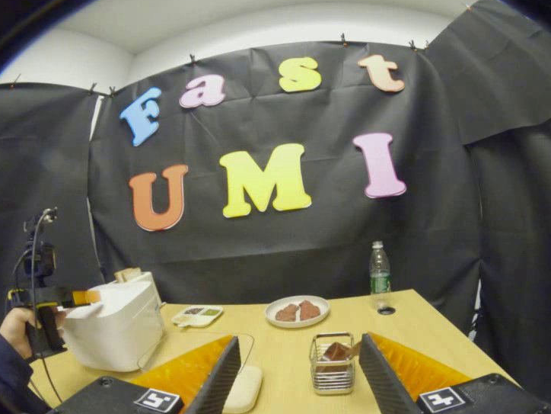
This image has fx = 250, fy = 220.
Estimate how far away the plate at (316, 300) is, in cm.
79.8
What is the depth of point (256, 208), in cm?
95.5
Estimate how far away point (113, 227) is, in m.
0.939
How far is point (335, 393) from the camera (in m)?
0.352
